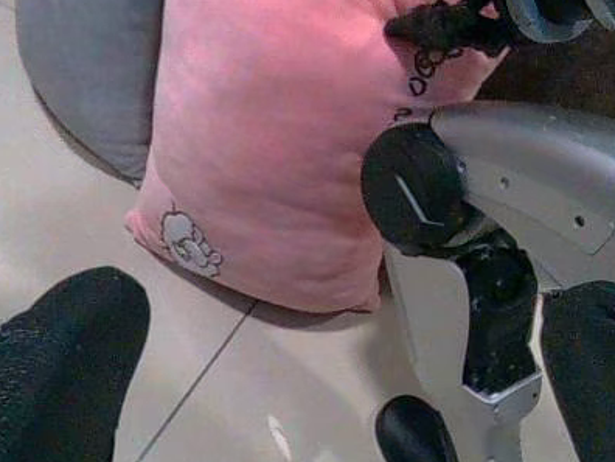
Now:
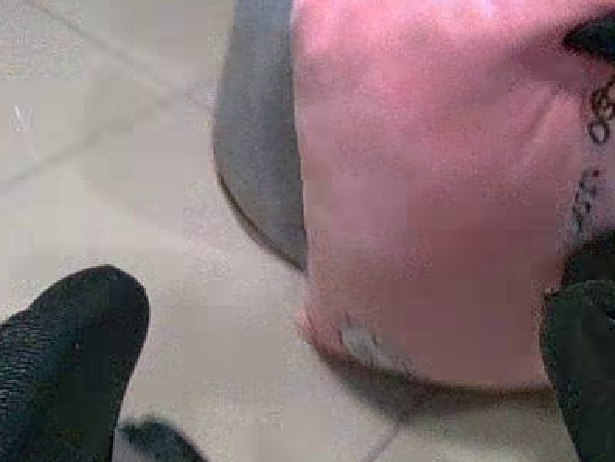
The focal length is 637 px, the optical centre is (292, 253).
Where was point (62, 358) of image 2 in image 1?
on the gripper
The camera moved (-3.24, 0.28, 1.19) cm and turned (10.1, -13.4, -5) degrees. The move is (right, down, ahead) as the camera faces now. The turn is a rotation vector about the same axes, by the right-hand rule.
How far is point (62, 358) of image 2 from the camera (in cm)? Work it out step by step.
Match in image 1: it moves with the camera, so can't triangulate
Depth by eye ~ 7.1 cm
